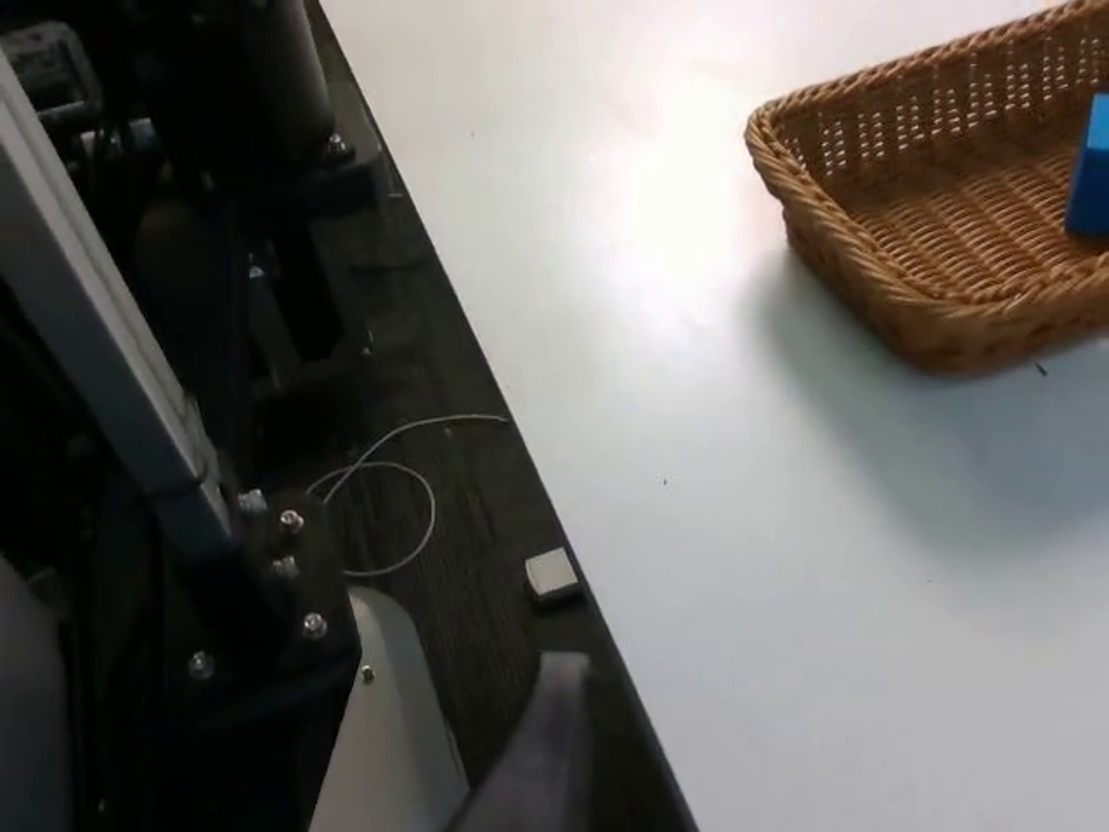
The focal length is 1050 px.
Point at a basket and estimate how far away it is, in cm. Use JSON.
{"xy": [945, 193], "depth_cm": 60.9}
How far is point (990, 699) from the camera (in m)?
0.42
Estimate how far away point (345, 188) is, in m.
0.57
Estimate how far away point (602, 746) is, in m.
1.18
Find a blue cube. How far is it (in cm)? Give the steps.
Pixel: (1092, 165)
Opposite edges: (1087, 120), (1087, 234)
Apparent size = 234 - 120 = 114 px
True size ≈ 6.0 cm
Distance = focal length * true size / apparent size = 1050 * 6.0 / 114 = 55.3 cm
